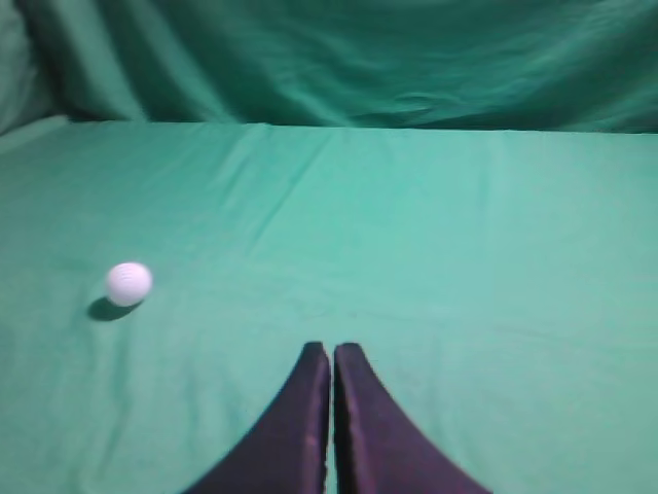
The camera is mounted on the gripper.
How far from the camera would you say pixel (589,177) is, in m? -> 0.549 m.
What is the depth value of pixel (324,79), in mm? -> 742 mm.
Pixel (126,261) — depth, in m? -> 0.545 m.
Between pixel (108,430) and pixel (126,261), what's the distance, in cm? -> 21.3 cm.
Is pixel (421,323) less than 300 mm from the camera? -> No.
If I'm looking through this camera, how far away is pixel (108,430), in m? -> 0.372 m.
